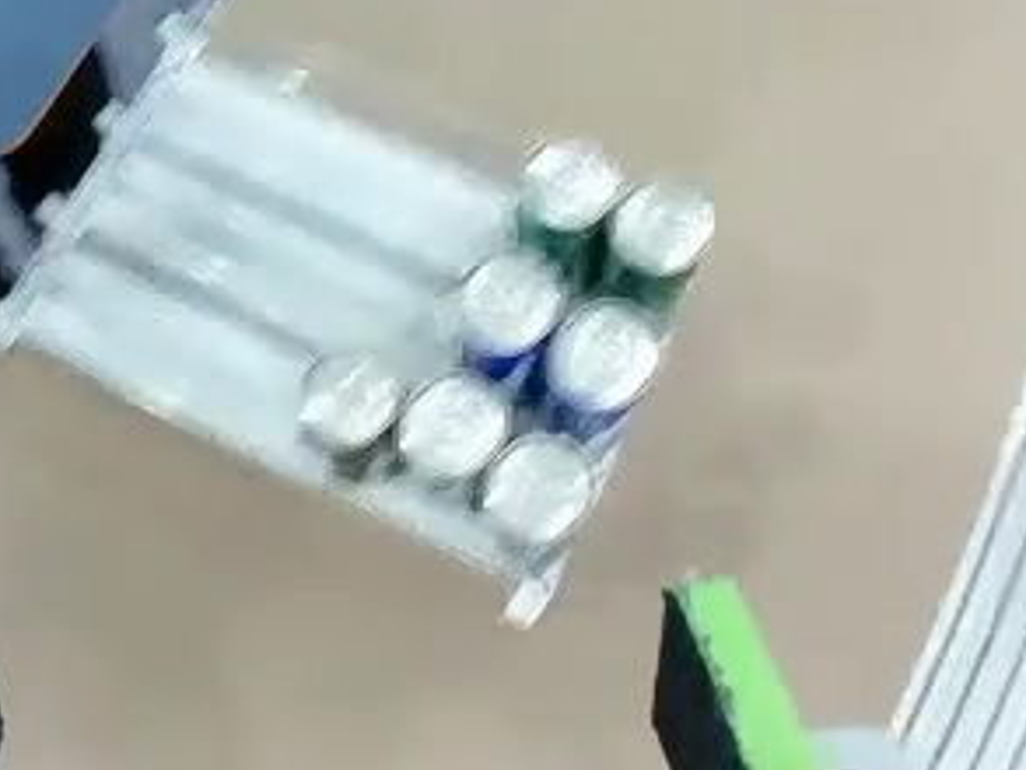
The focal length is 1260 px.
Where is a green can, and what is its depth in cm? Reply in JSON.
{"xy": [569, 194], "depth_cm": 63.1}
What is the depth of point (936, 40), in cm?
80.6
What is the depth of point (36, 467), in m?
0.748
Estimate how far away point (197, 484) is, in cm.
73.4
